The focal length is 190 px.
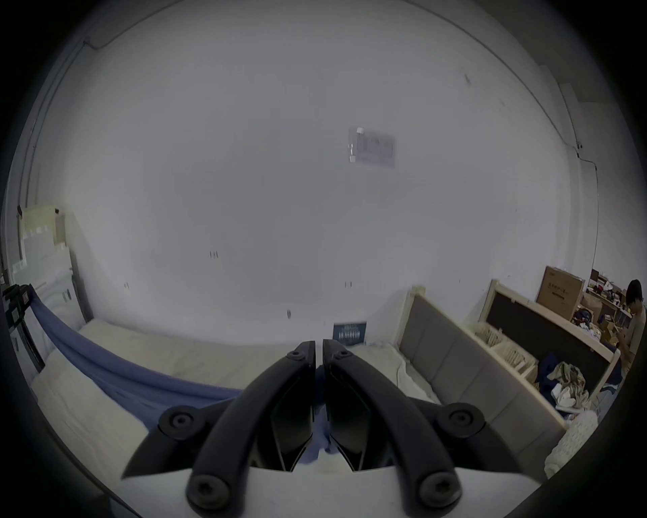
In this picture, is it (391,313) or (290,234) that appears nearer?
(290,234)

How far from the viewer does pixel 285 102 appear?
624mm

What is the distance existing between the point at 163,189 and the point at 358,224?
2.984 ft

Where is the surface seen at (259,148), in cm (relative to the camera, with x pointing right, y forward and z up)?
(-26.0, 66.7, 45.2)

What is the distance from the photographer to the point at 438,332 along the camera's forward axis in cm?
62.8

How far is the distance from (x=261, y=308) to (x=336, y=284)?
368 millimetres

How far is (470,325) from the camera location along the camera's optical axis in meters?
1.13

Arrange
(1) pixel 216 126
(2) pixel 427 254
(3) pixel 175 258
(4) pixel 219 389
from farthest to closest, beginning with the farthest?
(2) pixel 427 254, (3) pixel 175 258, (1) pixel 216 126, (4) pixel 219 389

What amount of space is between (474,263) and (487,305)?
452mm

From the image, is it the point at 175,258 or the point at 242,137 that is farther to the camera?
the point at 175,258

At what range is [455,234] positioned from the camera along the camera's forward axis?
0.90 meters

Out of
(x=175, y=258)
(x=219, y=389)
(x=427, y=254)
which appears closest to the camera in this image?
(x=219, y=389)

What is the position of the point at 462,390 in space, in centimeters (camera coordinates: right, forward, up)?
(45.6, 42.4, -43.2)

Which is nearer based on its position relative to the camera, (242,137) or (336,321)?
(242,137)

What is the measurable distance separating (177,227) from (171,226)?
1.53 inches

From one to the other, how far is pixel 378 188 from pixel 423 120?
0.47 m

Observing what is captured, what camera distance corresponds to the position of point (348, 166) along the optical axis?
0.74 metres

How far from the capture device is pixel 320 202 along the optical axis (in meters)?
0.76

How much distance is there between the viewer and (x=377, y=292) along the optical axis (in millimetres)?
911

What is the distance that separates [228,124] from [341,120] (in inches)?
19.15

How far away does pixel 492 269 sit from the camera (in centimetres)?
102.6

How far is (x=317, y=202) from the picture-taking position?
2.499 feet

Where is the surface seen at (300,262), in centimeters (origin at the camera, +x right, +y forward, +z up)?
(-10.1, 81.5, -1.3)
